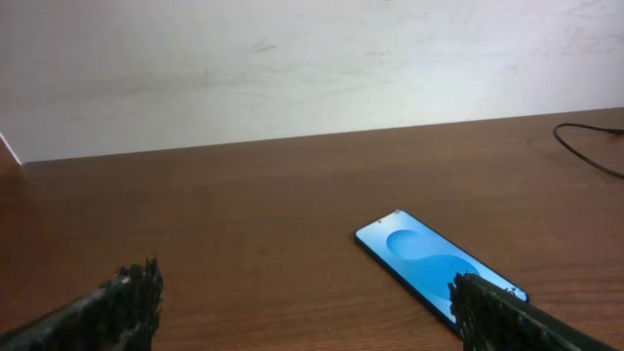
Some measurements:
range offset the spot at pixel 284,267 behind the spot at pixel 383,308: 52 mm
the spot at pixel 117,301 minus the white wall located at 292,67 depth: -489 mm
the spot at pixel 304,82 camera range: 576 mm
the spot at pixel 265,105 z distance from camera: 595 mm
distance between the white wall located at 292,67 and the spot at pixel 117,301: 537 mm
